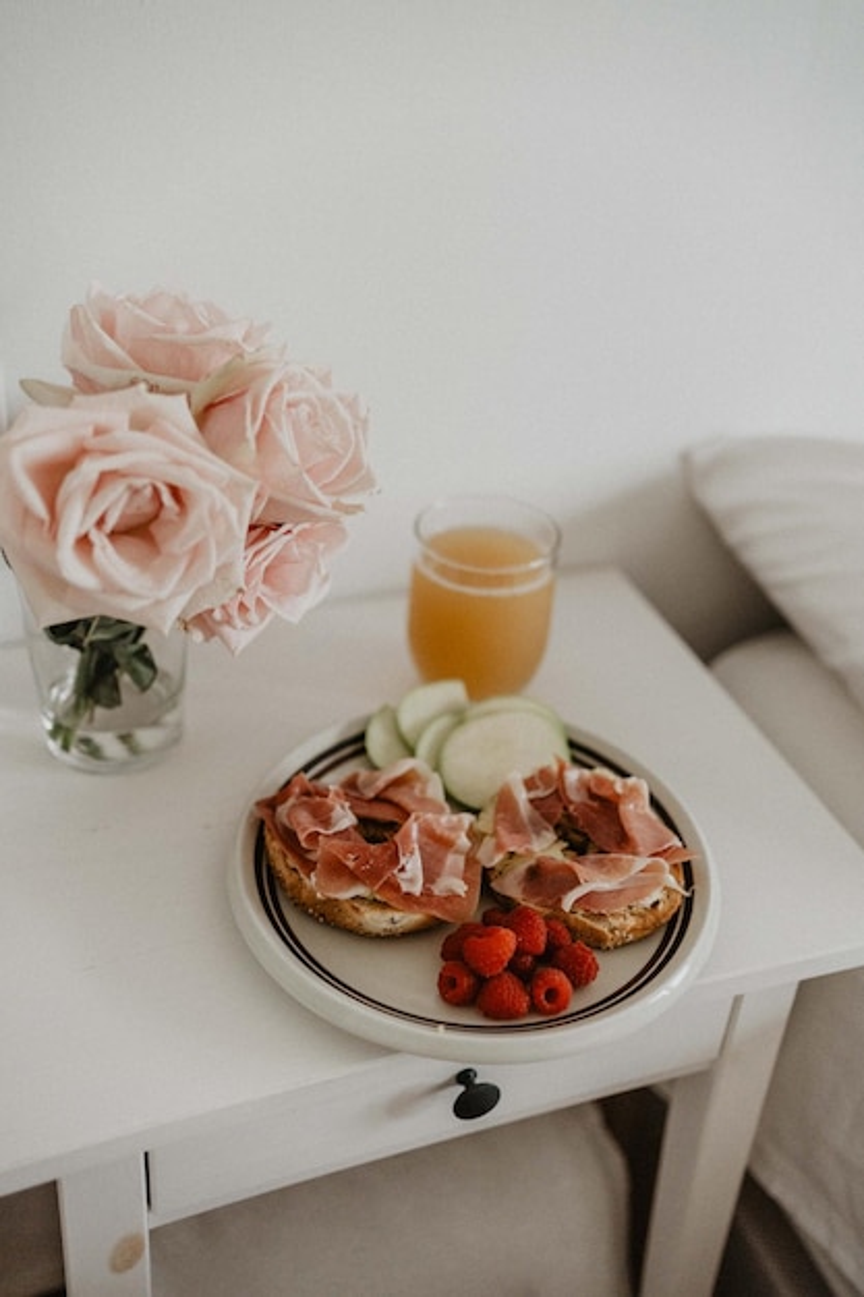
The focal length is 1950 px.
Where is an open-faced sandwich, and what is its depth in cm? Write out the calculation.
Pixel: (373, 850)
Endpoints: (262, 819), (479, 877)
Size in the image = √((479 - 262)² + (877 - 819)²) = 225 px
Actual size ≈ 11.9 cm
Distance = focal length × actual size / size in the image = 1950 × 11.9 / 225 = 103.1 cm
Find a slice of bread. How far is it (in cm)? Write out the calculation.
Pixel: (608, 918)
Endpoints: (496, 898), (670, 916)
Size in the image = √((670 - 496)² + (916 - 898)²) = 175 px
Actual size ≈ 9.2 cm
Distance = focal length × actual size / size in the image = 1950 × 9.2 / 175 = 102.5 cm
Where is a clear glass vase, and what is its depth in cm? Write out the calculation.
Pixel: (108, 690)
Endpoints: (25, 618), (170, 746)
Size in the image = √((170 - 25)² + (746 - 618)²) = 193 px
Actual size ≈ 11.1 cm
Distance = focal length × actual size / size in the image = 1950 × 11.1 / 193 = 112.2 cm
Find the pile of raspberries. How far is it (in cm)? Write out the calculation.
Pixel: (514, 964)
Endpoints: (442, 966), (597, 964)
Size in the image = √((597 - 442)² + (966 - 964)²) = 155 px
Actual size ≈ 7.9 cm
Distance = focal length × actual size / size in the image = 1950 × 7.9 / 155 = 99.4 cm
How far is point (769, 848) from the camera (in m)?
1.119
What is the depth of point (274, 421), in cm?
94.4
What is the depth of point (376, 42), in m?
1.122
